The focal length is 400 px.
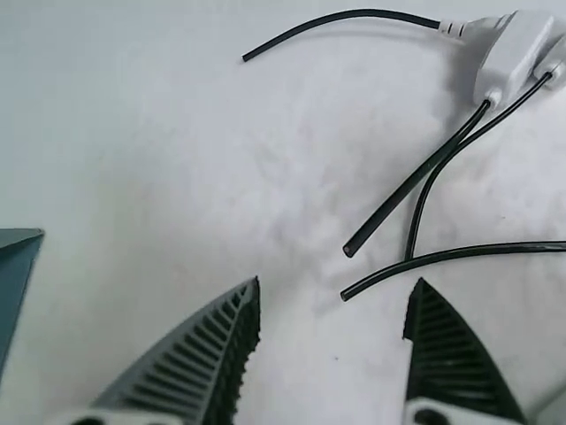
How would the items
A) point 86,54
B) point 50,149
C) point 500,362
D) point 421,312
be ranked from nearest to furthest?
point 421,312 → point 500,362 → point 50,149 → point 86,54

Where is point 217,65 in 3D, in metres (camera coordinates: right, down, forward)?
(-0.043, -0.094, 0.258)

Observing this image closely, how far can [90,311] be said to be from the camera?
205 mm

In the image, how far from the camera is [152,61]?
26.5cm

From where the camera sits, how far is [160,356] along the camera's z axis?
89 millimetres

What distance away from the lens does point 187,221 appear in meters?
0.218

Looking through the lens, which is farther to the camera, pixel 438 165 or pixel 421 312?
pixel 438 165

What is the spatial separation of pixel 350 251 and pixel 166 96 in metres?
0.169

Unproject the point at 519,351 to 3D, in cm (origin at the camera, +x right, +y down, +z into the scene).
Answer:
(10.3, 6.1, 17.5)

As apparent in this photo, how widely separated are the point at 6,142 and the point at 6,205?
0.046 meters

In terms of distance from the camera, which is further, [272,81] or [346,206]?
[272,81]

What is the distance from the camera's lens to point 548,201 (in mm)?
198

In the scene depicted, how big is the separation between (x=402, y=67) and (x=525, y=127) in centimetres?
7.5

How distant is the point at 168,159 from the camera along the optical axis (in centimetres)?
23.4

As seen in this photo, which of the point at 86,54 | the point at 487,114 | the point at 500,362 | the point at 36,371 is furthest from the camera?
the point at 86,54

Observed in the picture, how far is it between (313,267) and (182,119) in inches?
4.81

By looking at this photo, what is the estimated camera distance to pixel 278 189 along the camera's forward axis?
0.219 metres

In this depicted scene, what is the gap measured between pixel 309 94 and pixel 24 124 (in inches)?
7.22

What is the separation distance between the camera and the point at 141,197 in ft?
0.744

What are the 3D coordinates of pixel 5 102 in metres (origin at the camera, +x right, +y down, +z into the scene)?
(-0.186, -0.073, 0.266)

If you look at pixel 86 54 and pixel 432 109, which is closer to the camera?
pixel 432 109

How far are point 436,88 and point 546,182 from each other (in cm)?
7.8

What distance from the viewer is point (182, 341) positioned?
9.4cm
